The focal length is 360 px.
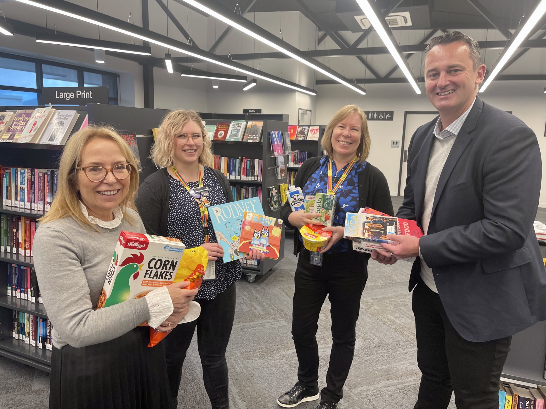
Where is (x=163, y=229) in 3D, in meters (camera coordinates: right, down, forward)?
(-0.57, 0.13, 1.88)

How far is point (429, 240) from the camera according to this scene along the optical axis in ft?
4.70

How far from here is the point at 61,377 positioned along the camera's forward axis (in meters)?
1.25

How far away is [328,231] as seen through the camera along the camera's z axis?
1.99 m

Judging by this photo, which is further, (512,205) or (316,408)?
(316,408)

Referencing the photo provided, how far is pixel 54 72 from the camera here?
8719 mm

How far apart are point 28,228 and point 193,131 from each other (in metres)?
1.66

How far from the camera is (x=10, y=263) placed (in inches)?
112

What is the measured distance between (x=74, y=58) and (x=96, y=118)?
24.8ft

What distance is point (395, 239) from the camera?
1.54 metres

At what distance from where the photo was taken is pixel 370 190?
2.12 m

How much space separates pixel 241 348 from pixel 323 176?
182 cm

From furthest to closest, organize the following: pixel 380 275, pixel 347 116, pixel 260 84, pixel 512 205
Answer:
1. pixel 260 84
2. pixel 380 275
3. pixel 347 116
4. pixel 512 205

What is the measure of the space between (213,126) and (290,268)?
228 centimetres

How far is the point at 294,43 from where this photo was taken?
11.0 metres

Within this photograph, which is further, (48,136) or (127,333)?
(48,136)

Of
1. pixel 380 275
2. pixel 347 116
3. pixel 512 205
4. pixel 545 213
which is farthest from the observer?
pixel 545 213

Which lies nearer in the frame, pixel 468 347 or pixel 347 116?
pixel 468 347

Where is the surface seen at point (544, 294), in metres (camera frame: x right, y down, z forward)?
(1.03, 0.34, 1.37)

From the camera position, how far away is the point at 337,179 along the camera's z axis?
2.17m

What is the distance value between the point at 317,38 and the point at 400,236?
492 inches

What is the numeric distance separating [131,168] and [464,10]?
868 centimetres

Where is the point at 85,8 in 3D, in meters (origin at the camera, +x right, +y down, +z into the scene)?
(-1.99, -2.08, 3.84)
